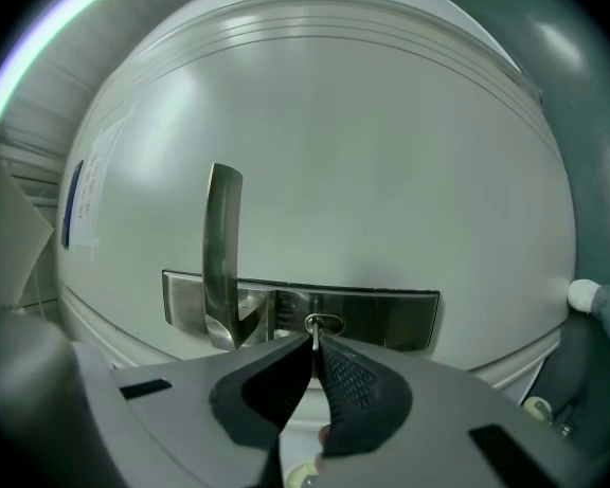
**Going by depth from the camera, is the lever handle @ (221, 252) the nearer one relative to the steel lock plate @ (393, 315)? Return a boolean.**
true

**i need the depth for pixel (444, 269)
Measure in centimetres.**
14 cm

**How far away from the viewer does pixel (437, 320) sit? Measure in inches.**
5 in

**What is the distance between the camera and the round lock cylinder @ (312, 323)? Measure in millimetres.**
140 mm

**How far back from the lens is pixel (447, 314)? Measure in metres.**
0.14 m

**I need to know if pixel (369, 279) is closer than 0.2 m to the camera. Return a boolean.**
true

